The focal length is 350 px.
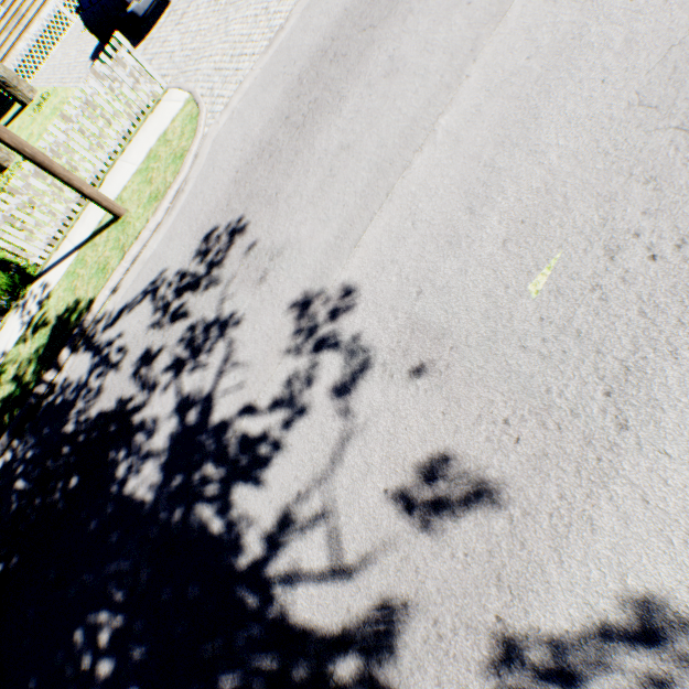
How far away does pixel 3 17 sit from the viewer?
1659 cm

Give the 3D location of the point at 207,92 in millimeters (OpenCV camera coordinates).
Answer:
(-2894, -5356, 7558)

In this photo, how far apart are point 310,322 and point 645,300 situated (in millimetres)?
3010

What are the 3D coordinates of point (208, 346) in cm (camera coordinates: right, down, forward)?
(-181, 3, 474)

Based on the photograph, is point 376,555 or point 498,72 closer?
point 376,555

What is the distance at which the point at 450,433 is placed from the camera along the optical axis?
116 inches

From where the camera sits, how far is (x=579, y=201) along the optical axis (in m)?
3.12

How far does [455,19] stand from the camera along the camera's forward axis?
4.71 metres

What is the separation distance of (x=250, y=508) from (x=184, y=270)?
3.89 m

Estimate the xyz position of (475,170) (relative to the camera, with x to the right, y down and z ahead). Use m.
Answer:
(1.39, -1.84, 3.73)

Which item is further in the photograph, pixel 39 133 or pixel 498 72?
pixel 39 133

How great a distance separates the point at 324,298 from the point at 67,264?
6.89m

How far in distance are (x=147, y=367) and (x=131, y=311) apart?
1368mm

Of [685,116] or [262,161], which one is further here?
[262,161]

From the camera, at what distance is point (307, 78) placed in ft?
19.5

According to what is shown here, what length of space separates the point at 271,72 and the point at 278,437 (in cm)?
670

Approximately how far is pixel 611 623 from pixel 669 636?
0.90 feet

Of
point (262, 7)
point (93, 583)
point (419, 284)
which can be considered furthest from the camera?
point (262, 7)

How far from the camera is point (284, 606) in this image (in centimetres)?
307

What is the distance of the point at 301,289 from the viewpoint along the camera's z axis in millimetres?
4311

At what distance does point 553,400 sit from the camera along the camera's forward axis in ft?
8.79

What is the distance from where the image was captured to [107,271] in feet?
21.9

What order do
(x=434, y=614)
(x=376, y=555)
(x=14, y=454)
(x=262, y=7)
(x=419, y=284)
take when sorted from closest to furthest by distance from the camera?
(x=434, y=614)
(x=376, y=555)
(x=419, y=284)
(x=14, y=454)
(x=262, y=7)
